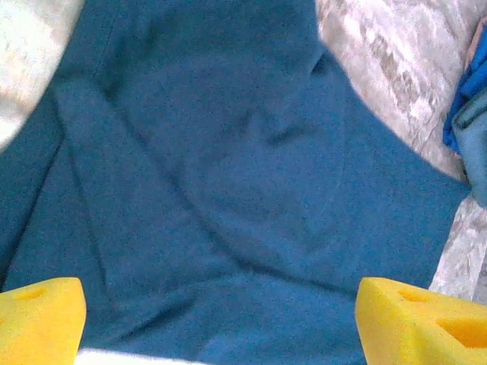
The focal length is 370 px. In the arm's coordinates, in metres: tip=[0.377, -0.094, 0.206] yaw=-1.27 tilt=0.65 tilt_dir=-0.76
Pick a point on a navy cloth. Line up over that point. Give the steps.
Navy cloth: at (201, 168)
Spot straight below the gripper: (66, 180)
Error right in the picture ≈ 0.102 m
Error up in the picture ≈ -0.001 m
Picture right, in the arm's axes = (cos(yaw), sin(yaw)) = (cos(-1.27), sin(-1.27)) = (0.296, -0.955)
Picture up, in the arm's axes = (-sin(yaw), cos(yaw)) = (0.955, 0.296)
Move = error right × picture right + error up × picture up = 0.102 × (0.296, -0.955) + (-0.001) × (0.955, 0.296) = (0.029, -0.098) m
Target = tip + move = (0.377, -0.094) + (0.029, -0.098) = (0.406, -0.192) m
Distance to move = √(0.029² + (-0.098)²) = 0.102 m
Already lined up (within 0.02 m)? 0.102 ≥ 0.02, so no
